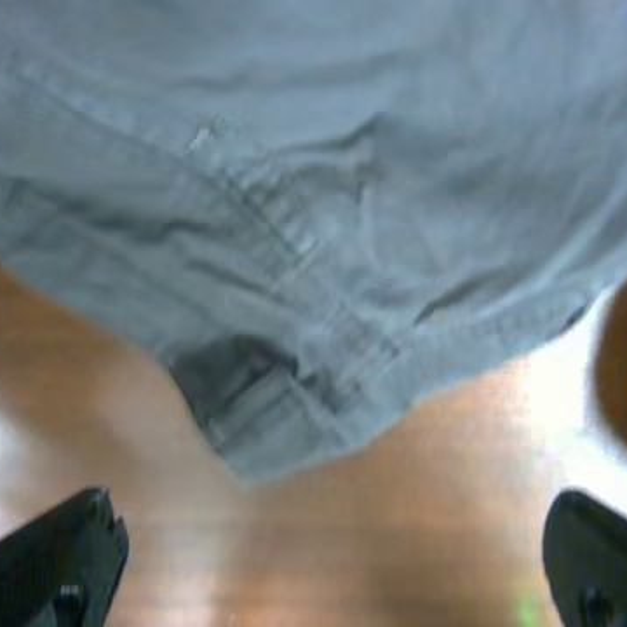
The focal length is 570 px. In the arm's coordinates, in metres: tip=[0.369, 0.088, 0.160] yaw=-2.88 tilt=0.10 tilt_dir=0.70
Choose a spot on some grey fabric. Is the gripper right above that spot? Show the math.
Grey fabric: at (330, 188)
Spot straight below the gripper: (367, 215)
Gap right in the picture ≈ -0.017 m
Gap up in the picture ≈ 0.011 m
Picture right, in the arm's axes = (cos(yaw), sin(yaw)) = (cos(-2.88), sin(-2.88)) = (-0.966, -0.259)
Picture up, in the arm's axes = (-sin(yaw), cos(yaw)) = (0.259, -0.966)
Move = gap right · picture right + gap up · picture up = -0.017 · (-0.966, -0.259) + 0.011 · (0.259, -0.966) = (0.019, -0.006) m
Target = tip + move = (0.369, 0.088) + (0.019, -0.006) = (0.388, 0.082) m
Distance to move = √(0.019² + (-0.006)²) = 0.01992 m
Lined up (within 0.02 m)? 0.01992 < 0.02, so yes
